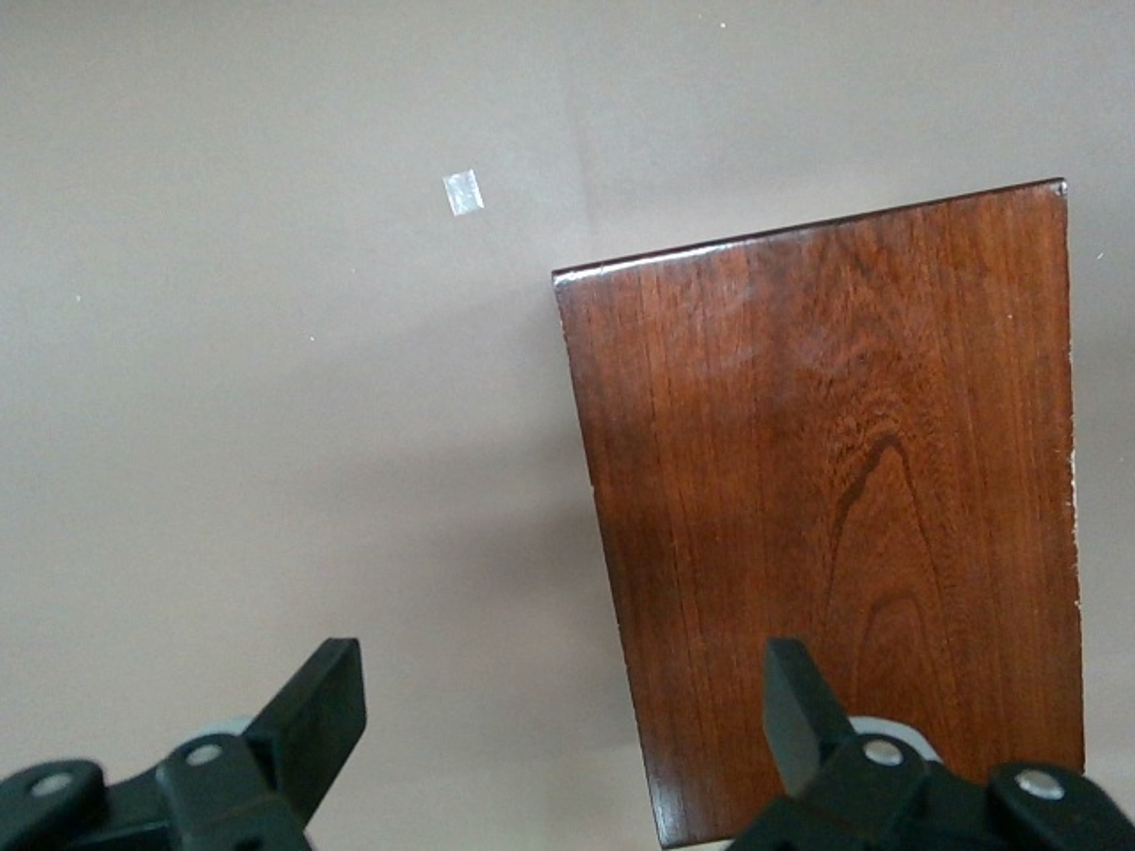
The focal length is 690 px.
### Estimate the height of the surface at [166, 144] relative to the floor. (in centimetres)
It's 0.0 cm up.

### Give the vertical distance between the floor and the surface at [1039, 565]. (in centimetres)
Its height is 20.7 cm.

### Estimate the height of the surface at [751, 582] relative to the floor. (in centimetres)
Its height is 20.8 cm.

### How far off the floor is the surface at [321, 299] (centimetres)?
It's 0.0 cm up.

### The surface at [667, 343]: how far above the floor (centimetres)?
It's 20.8 cm up.

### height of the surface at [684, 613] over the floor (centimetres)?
Its height is 20.8 cm.

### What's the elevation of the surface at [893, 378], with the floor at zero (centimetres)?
Its height is 20.7 cm.

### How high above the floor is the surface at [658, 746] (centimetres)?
It's 20.9 cm up.

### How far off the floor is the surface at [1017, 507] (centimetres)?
It's 20.7 cm up.

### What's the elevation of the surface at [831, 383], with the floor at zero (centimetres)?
Its height is 20.8 cm.

